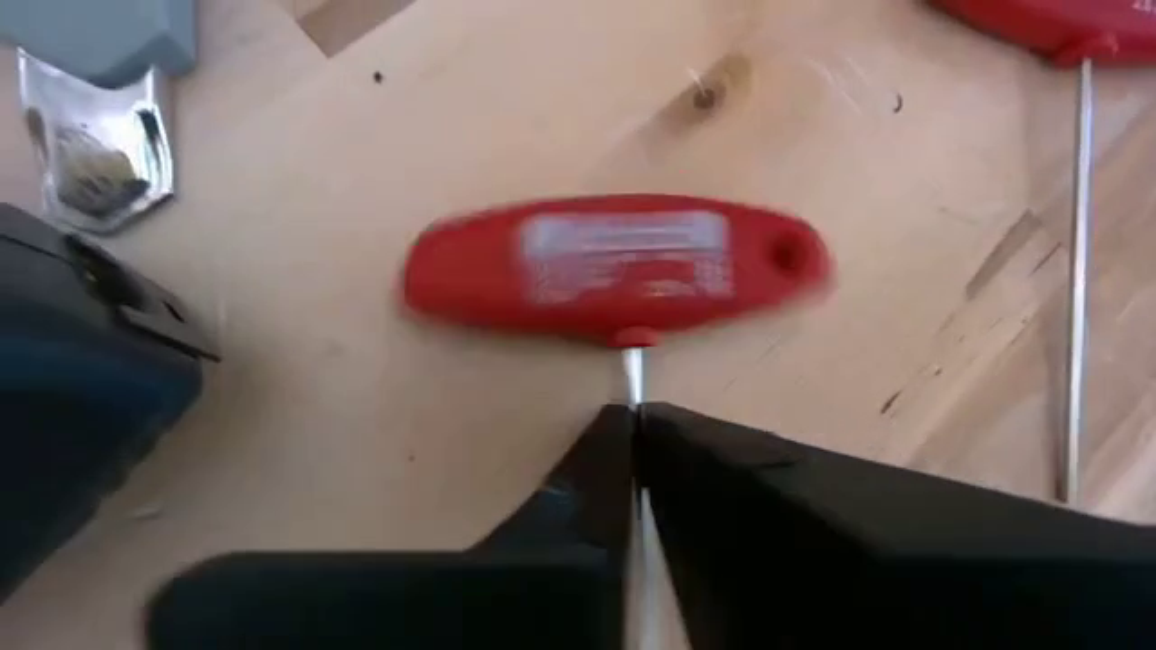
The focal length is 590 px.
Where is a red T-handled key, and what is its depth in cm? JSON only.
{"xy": [607, 269], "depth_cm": 9.7}
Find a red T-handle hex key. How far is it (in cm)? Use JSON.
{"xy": [1086, 33], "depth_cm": 12.6}
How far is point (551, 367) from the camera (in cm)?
10.8
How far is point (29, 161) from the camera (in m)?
0.10
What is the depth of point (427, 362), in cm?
10.4
